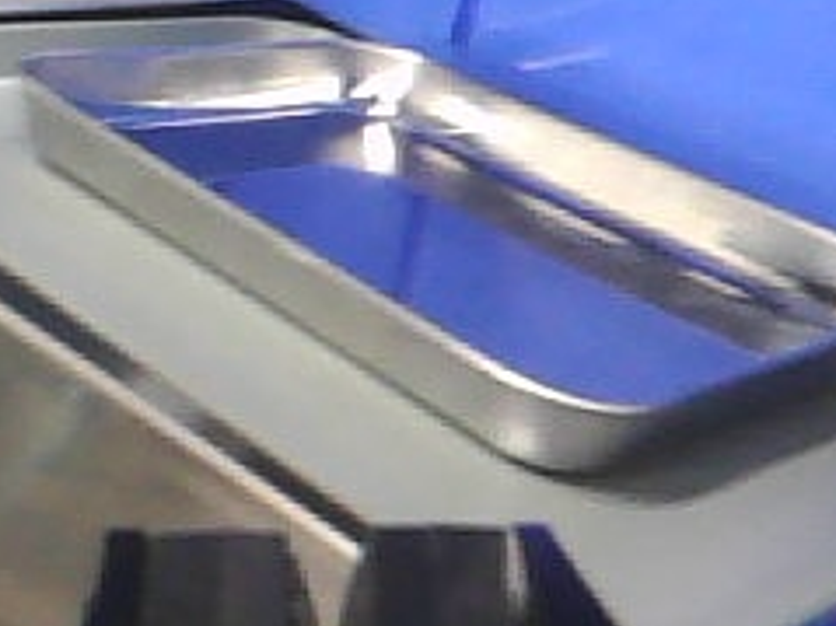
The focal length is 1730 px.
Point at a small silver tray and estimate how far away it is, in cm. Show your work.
Position in the image: (561, 288)
Edges: (27, 71), (784, 392)
Size in pixels = sqrt((784 - 27)^2 + (392 - 71)^2) = 822 px
Physical size: about 23.9 cm
Depth = focal length * physical size / size in pixels = 1730 * 23.9 / 822 = 50.3 cm
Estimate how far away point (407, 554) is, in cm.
11.3
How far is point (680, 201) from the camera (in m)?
0.55
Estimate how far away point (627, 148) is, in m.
0.56
